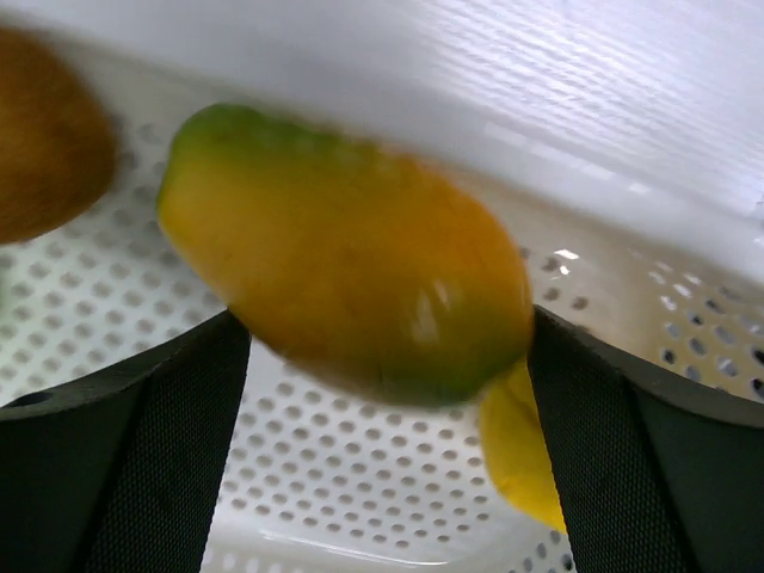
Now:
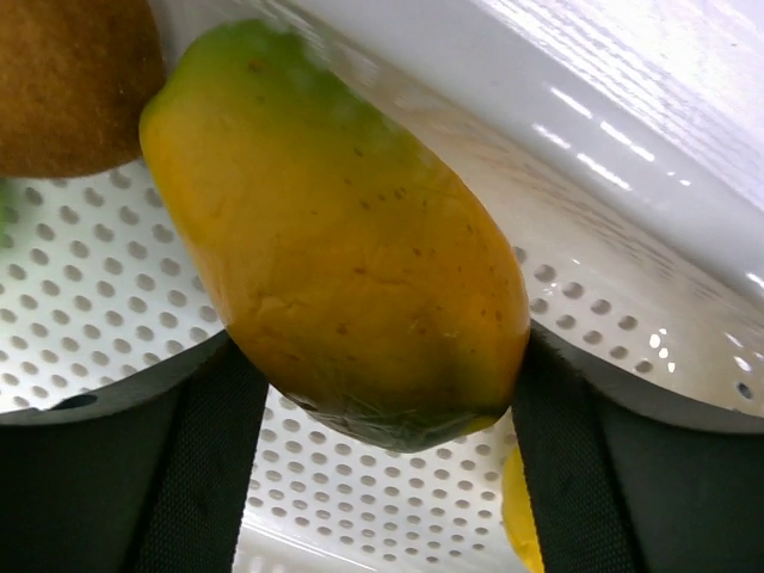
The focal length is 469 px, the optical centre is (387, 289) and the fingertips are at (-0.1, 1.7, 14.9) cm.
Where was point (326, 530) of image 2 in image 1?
[331, 523]
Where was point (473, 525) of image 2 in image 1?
[471, 495]
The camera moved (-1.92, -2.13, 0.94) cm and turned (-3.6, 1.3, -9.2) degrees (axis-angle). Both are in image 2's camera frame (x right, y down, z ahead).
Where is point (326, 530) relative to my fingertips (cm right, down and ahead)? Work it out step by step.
Same point in image 1: (331, 523)
Lens distortion: small
Corrected for the turn = (331, 523) rotated by (3.6, -1.3, 9.2) degrees = (288, 476)
Shift in y = 476 - 530 = -54 px
Pixels from centre = 476 - 289 = 187 px
Depth = (focal length × move down - pixels from centre × move ahead) / shift = (469 × (-2.13) - 187 × 0.94) / (-54) = (-998.97 - 175.78) / (-54) = -1174.75 / (-54) = 21.8 cm
Right of the camera ≈ -2.9 cm
Down from the camera ≈ 11.3 cm
Offset = (right, down, depth) - fingertips = (-2.9, 11.3, 21.8) - (-0.1, 1.7, 14.9) = (-2.8, 9.6, 6.9) cm
Is that point where the fingertips would close? no
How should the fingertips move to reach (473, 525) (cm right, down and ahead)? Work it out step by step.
Same point in image 1: (471, 495)
Lens distortion: small
Corrected for the turn = (471, 495) rotated by (3.6, -1.3, 9.2) degrees = (427, 470)
Shift in y = 470 - 525 = -55 px
Pixels from centre = 470 - 289 = 181 px
Depth = (focal length × move down - pixels from centre × move ahead) / shift = (469 × (-2.13) - 181 × 0.94) / (-55) = (-998.97 - 170.14) / (-55) = -1169.11 / (-55) = 21.3 cm
Right of the camera = (x - centre x) × depth / focal length = (473 - 387) × 21.3 / 469 = 3.9 cm
Down from the camera = (y - centre y) × depth / focal length = (525 - 289) × 21.3 / 469 = 10.7 cm
Offset = (right, down, depth) - fingertips = (3.9, 10.7, 21.3) - (-0.1, 1.7, 14.9) = (4.0, 9.0, 6.4) cm
Is that point where the fingertips would close? no
